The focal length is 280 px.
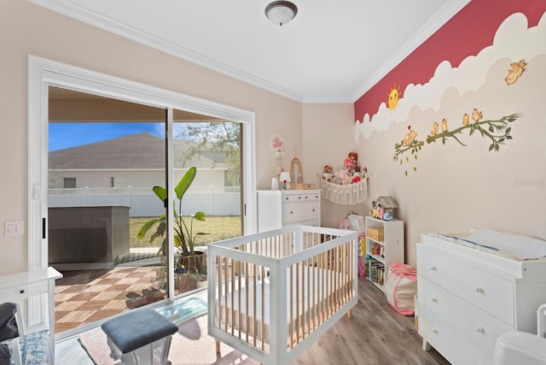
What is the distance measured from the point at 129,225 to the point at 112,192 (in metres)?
0.34

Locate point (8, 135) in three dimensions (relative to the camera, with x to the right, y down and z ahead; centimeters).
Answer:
(-174, -31, 182)

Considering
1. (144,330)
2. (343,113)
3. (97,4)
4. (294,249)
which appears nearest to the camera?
(144,330)

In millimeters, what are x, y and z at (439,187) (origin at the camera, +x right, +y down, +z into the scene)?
(1409, 43, 2336)

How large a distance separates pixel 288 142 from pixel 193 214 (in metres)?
1.70

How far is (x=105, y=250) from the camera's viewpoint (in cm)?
241

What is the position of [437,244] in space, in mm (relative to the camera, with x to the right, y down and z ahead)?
(1071, 406, 1804)

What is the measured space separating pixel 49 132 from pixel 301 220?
8.53ft

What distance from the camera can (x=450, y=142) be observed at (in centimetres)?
219

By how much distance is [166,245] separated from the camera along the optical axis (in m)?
2.76

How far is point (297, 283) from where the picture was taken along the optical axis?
1.75m

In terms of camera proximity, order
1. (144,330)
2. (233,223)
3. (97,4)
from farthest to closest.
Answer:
(233,223)
(97,4)
(144,330)

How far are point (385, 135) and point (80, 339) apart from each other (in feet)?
11.4

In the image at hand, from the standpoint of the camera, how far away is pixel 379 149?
3420mm

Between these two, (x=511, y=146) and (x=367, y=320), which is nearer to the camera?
(x=511, y=146)

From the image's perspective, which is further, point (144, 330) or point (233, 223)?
point (233, 223)

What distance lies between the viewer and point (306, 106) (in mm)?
4156

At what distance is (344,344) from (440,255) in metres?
0.96

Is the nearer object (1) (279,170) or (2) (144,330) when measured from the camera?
(2) (144,330)

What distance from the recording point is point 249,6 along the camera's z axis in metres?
2.04

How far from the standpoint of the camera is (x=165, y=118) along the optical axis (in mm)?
2773

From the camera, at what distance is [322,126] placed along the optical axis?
414 centimetres

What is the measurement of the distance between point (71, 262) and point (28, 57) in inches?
60.5
